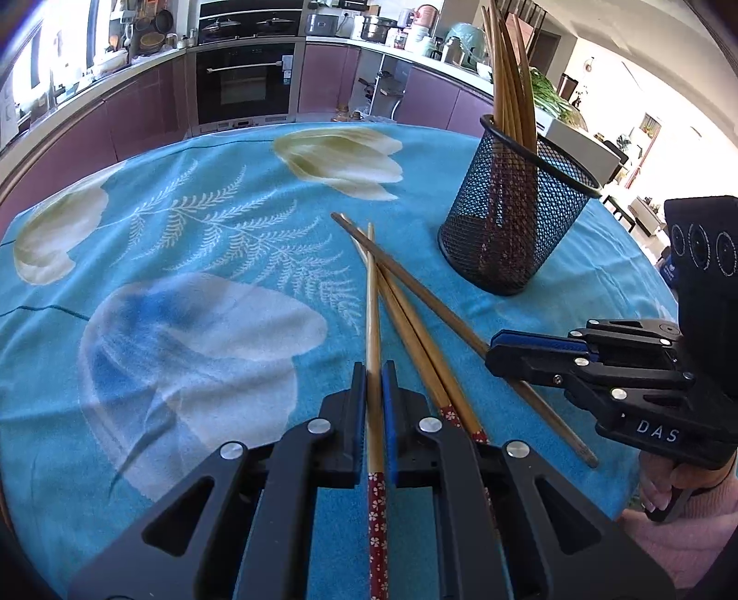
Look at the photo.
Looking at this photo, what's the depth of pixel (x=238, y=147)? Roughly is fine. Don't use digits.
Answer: eight inches
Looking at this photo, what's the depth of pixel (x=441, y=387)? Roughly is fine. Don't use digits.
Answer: five inches
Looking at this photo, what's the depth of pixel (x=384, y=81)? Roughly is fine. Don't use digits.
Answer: fifty-two inches
